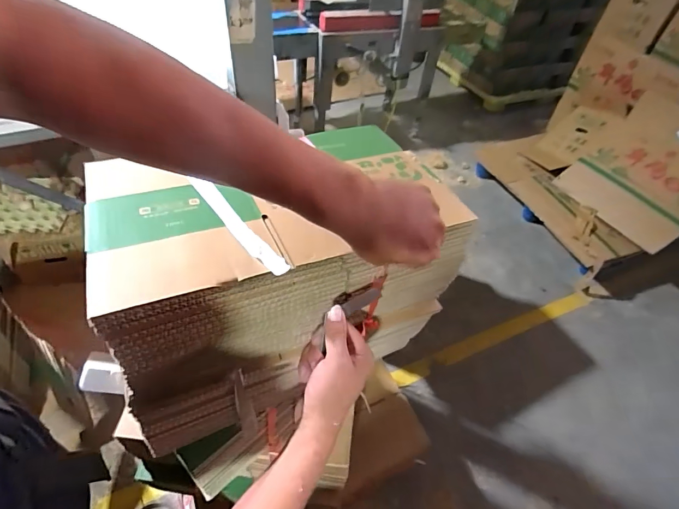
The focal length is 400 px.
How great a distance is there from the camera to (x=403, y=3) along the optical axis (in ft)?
6.519

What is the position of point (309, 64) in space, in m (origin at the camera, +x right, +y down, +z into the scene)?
(-0.178, -1.116, 2.326)

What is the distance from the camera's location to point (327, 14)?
1952 mm

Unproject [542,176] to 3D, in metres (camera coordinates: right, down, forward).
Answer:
(1.067, -0.408, 2.079)

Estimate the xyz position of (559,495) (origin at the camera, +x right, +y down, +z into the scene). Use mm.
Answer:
(687, 750, 1235)

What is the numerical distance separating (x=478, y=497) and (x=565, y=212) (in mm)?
1377

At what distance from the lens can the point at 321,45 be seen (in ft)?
6.583

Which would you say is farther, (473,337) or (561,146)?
(561,146)

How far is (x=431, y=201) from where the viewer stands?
38.5cm

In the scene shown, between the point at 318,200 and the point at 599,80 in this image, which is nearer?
the point at 318,200

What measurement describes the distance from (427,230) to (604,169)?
2.024 m

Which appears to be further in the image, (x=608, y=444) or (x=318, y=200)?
(x=608, y=444)

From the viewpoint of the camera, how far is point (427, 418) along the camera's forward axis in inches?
54.41

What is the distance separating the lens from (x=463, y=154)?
2510 mm

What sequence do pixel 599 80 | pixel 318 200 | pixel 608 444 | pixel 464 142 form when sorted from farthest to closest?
pixel 464 142, pixel 599 80, pixel 608 444, pixel 318 200

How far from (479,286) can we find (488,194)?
654 millimetres

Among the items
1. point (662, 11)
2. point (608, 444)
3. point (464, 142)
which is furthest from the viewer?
point (464, 142)

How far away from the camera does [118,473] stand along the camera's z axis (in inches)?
47.01

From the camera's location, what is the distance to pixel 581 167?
2002 mm

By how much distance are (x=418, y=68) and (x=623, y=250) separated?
159.0 centimetres

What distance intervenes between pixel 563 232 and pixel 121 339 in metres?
1.981

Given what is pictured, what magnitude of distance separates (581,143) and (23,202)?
2.504 meters

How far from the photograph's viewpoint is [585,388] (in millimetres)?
1440
